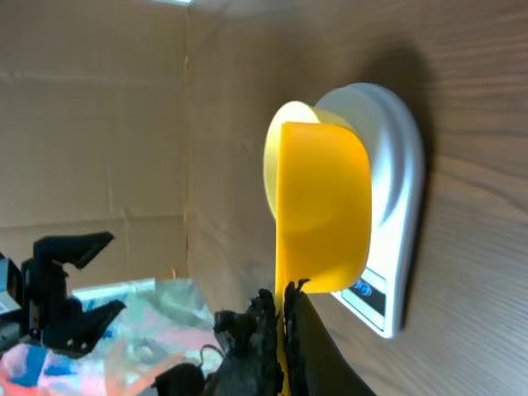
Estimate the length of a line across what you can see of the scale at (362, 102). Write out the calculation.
True size ~ 22.3 cm
Edges: (365, 84), (388, 337)
Size in the image = sqrt((388 - 365)**2 + (337 - 84)**2) = 254 px
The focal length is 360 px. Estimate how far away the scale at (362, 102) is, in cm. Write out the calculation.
Distance from the camera = focal length * true size / size in the image = 360 * 22.3 / 254 = 31.6 cm
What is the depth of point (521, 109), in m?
0.220
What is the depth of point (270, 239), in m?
0.565
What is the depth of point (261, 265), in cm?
60.4
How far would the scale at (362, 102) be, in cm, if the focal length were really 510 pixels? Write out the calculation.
Distance from the camera = focal length * true size / size in the image = 510 * 22.3 / 254 = 44.8 cm
